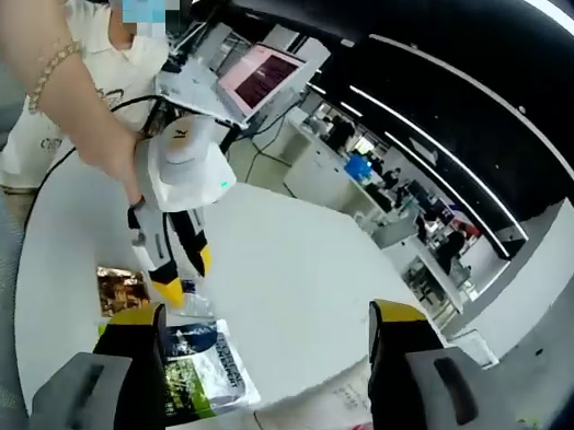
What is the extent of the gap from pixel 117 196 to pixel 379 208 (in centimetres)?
243.8

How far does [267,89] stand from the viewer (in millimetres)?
553

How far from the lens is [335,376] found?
0.452 ft

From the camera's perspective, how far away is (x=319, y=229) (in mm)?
749

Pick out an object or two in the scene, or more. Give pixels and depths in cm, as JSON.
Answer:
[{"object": "person", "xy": [84, 105], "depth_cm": 12.1}, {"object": "gold foil sachet", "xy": [121, 289], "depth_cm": 20.8}, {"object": "monitor", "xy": [260, 78], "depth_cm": 58.7}]

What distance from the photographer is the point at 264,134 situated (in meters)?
3.60

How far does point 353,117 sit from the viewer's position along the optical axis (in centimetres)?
528.8

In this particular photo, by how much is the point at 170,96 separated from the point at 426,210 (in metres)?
5.22

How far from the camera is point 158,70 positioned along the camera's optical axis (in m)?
0.49

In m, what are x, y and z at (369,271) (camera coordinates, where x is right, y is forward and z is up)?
(0.288, 0.753, -0.198)

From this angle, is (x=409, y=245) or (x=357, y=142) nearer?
(x=409, y=245)

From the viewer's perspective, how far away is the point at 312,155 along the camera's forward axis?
9.566 feet

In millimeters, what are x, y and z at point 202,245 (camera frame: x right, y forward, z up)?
(-106, 276, -39)

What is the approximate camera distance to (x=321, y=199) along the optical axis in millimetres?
2722

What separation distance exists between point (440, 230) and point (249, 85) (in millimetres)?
4737

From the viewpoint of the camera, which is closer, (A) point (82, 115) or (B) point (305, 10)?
(A) point (82, 115)

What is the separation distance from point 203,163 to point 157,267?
4.69 inches

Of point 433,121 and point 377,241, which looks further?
point 433,121
